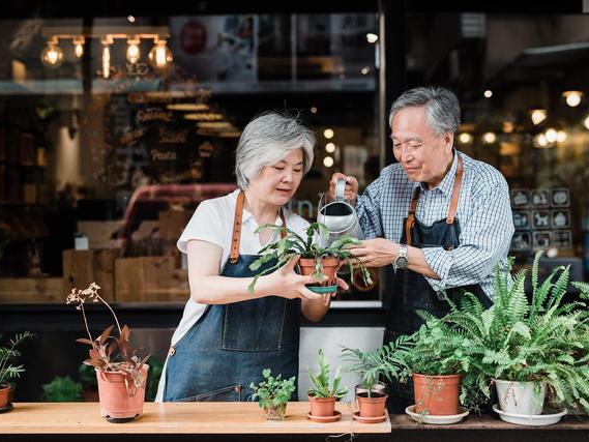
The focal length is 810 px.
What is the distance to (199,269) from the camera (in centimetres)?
259

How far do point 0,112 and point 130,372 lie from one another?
563 cm

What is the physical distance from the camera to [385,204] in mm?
3141

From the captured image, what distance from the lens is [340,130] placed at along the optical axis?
8.81m

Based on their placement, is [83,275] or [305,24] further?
[305,24]

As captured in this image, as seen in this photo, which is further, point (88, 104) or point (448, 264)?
point (88, 104)

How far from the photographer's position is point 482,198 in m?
2.80

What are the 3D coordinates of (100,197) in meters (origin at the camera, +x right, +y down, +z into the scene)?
(-1.83, -0.23, 7.69)

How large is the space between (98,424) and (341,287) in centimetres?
83

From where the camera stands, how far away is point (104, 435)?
227 cm

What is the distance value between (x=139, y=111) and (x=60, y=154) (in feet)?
3.14

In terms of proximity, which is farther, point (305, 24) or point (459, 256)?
point (305, 24)

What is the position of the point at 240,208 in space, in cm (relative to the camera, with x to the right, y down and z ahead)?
(-18, -4, 273)

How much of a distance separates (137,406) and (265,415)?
37cm

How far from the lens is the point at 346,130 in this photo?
8.87 meters

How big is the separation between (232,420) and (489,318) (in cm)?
78

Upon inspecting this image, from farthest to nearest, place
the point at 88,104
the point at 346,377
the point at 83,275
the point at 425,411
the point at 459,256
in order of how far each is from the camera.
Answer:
the point at 88,104 > the point at 83,275 > the point at 346,377 > the point at 459,256 > the point at 425,411

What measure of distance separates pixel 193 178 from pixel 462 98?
4.13 metres

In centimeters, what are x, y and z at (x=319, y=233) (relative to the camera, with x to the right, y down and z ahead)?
(8, 4, 259)

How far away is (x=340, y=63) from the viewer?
360 inches

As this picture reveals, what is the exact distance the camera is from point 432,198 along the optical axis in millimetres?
2957

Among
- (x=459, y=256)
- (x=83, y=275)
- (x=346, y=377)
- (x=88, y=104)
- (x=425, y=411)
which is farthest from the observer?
(x=88, y=104)

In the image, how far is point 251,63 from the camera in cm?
902
